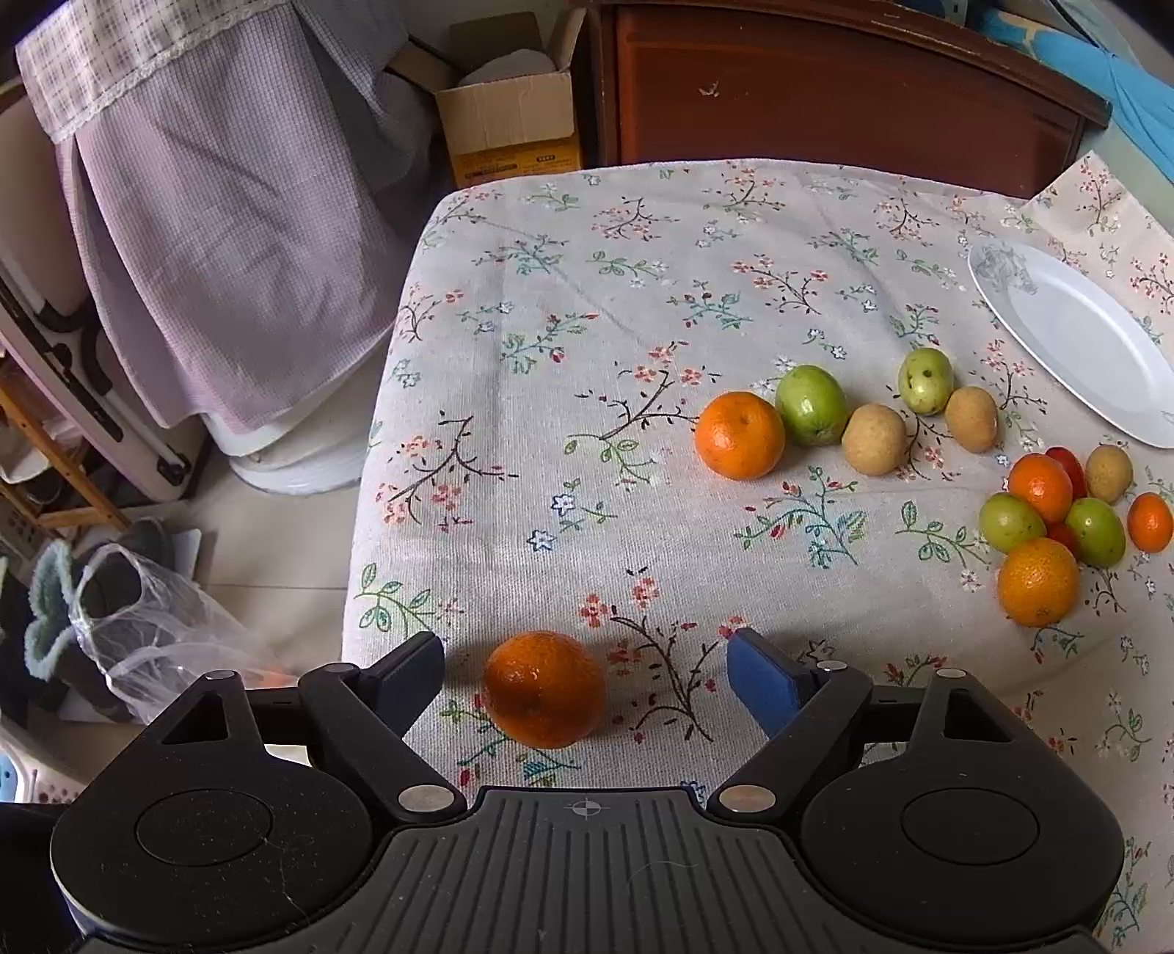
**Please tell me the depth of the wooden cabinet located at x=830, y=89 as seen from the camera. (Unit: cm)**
roughly 28.9 centimetres

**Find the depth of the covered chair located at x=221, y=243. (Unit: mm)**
roughly 362 millimetres

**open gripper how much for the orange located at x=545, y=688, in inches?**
roughly 1.3 inches

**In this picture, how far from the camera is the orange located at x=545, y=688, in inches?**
roughly 5.3 inches

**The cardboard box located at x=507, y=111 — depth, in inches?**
roughly 15.9 inches

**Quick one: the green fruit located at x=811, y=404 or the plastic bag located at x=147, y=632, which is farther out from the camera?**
the plastic bag

